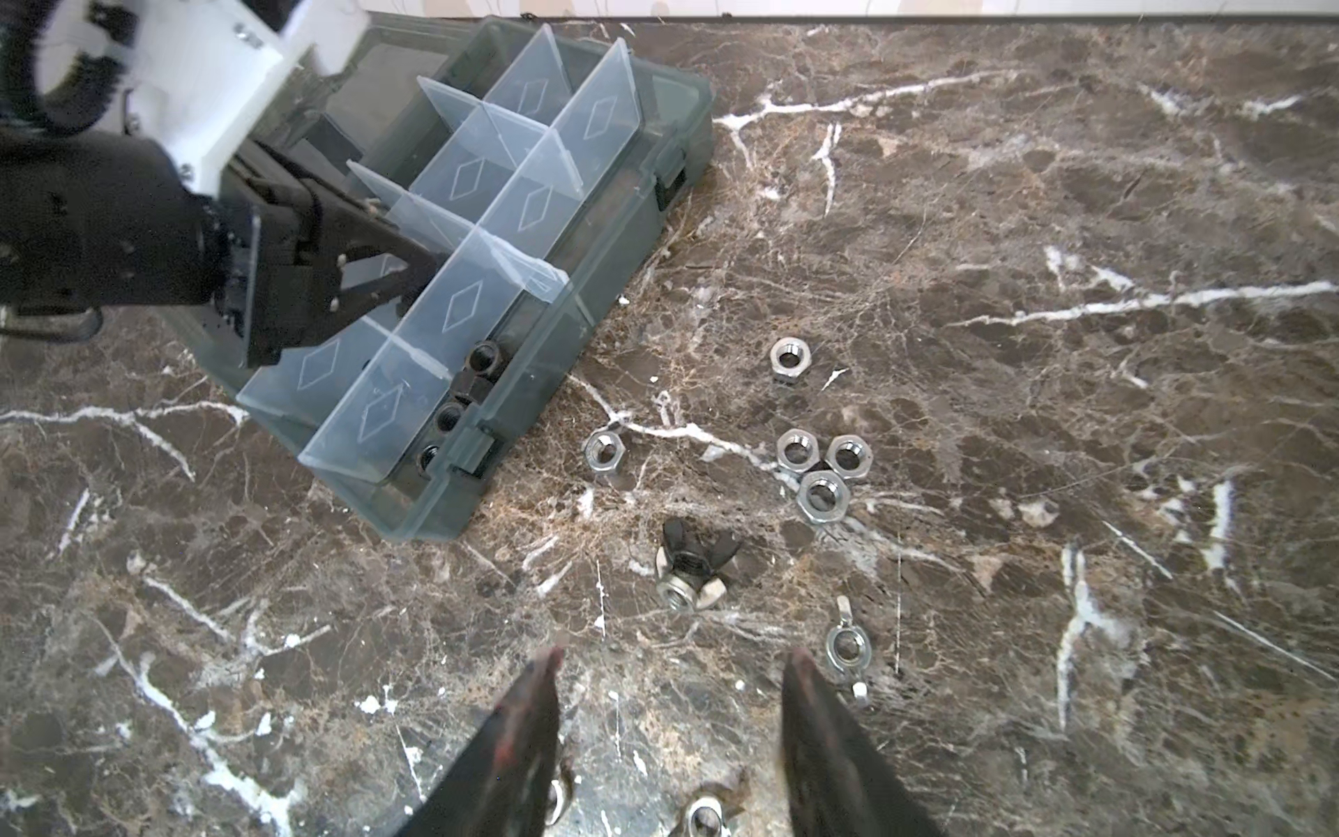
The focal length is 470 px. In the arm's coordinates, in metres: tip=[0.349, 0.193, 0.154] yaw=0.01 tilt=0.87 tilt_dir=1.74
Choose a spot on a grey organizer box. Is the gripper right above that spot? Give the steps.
Grey organizer box: pixel (532, 167)
Going straight down, the gripper lands at: (724, 648)
Offset right in the picture ≈ -0.097 m
Offset up in the picture ≈ 0.237 m
Picture right, in the arm's axes = (cos(yaw), sin(yaw)) = (cos(0.01), sin(0.01)) = (1.000, 0.010)
Picture up, in the arm's axes = (-sin(yaw), cos(yaw)) = (-0.010, 1.000)
Move = offset right * picture right + offset up * picture up = -0.097 * (1.000, 0.010) + 0.237 * (-0.010, 1.000) = (-0.099, 0.236) m
New position = tip + move = (0.349, 0.193) + (-0.099, 0.236) = (0.250, 0.429) m
Length of the move = sqrt((-0.099)^2 + 0.236^2) = 0.256 m
Lined up (within 0.02 m)? 0.256 >= 0.02, so no
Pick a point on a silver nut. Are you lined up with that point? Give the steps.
Silver nut: pixel (792, 358)
Going straight down, the gripper lands at: (724, 648)
Offset right in the picture ≈ 0.044 m
Offset up in the picture ≈ 0.141 m
Picture right, in the arm's axes = (cos(yaw), sin(yaw)) = (cos(0.01), sin(0.01)) = (1.000, 0.010)
Picture up, in the arm's axes = (-sin(yaw), cos(yaw)) = (-0.010, 1.000)
Move = offset right * picture right + offset up * picture up = 0.044 * (1.000, 0.010) + 0.141 * (-0.010, 1.000) = (0.043, 0.141) m
New position = tip + move = (0.349, 0.193) + (0.043, 0.141) = (0.392, 0.334) m
Length of the move = sqrt(0.043^2 + 0.141^2) = 0.147 m
Lined up (within 0.02 m)? 0.147 >= 0.02, so no
